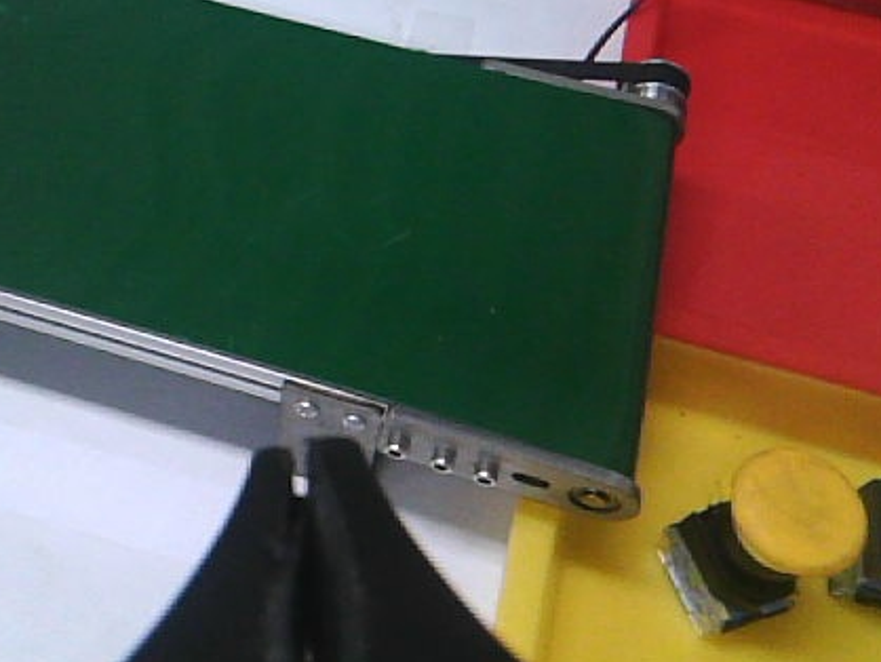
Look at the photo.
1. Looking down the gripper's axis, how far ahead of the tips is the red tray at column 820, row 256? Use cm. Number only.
31.6
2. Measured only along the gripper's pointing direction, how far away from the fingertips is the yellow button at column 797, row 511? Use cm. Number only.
16.3
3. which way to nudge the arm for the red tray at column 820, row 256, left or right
right
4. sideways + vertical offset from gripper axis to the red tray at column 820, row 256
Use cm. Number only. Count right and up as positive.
21.6, -8.9
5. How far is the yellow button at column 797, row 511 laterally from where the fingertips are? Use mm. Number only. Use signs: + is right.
143
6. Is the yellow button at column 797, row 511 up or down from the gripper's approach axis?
down
